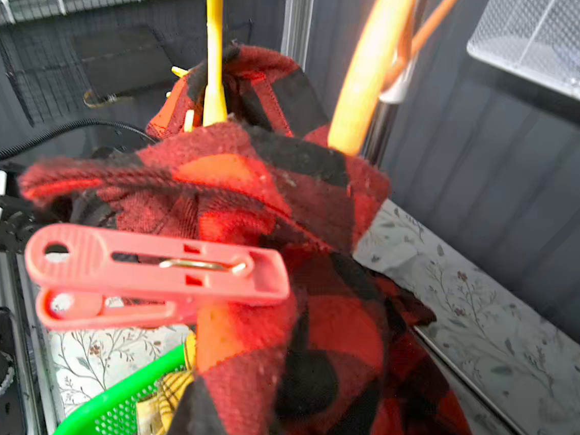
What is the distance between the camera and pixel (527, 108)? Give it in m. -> 0.545 m
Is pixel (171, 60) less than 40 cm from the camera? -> no
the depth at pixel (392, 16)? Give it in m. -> 0.138 m
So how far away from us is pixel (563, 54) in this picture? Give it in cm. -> 39.5 cm
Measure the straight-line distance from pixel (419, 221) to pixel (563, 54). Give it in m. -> 0.398 m
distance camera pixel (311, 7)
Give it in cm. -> 76.9 cm
